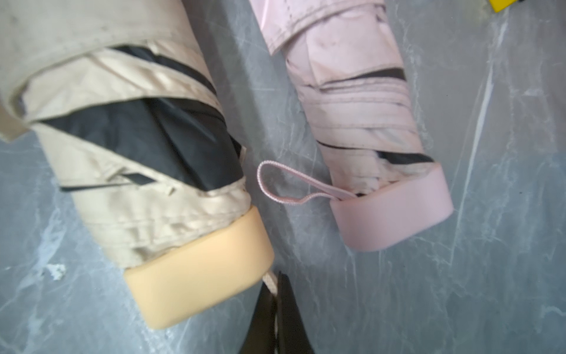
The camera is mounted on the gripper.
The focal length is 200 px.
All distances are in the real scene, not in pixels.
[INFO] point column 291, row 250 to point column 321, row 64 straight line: 8.3 cm
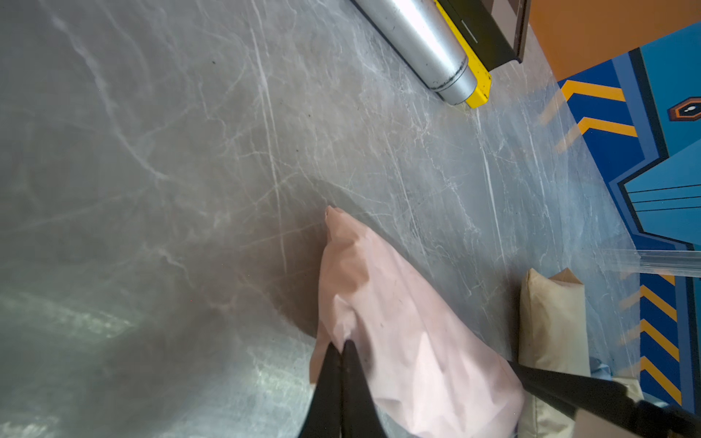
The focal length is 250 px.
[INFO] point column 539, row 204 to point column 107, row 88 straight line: 39.8 cm
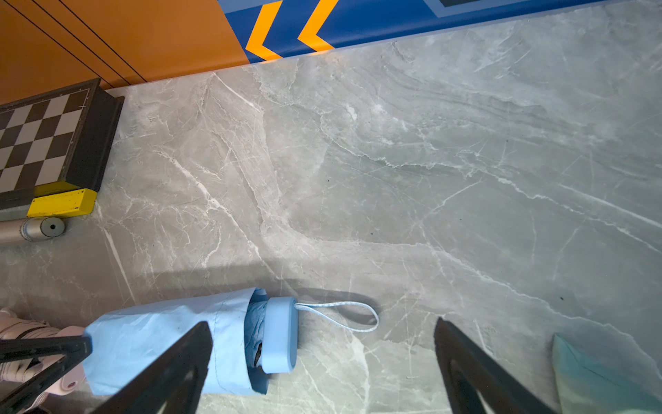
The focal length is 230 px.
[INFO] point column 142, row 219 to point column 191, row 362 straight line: 28.7 cm
